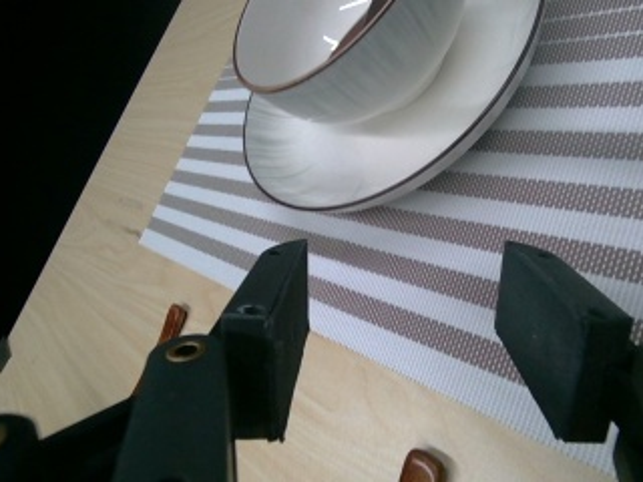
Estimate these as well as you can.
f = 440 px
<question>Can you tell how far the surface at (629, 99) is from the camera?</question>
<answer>Approx. 15.8 centimetres.</answer>
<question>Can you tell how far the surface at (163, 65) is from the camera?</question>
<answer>Approx. 51.5 centimetres.</answer>
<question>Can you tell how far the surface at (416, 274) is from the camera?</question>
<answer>Approx. 19.4 centimetres.</answer>
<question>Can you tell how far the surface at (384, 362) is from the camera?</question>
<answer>Approx. 18.8 centimetres.</answer>
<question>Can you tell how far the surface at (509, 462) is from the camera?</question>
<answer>Approx. 14.3 centimetres.</answer>
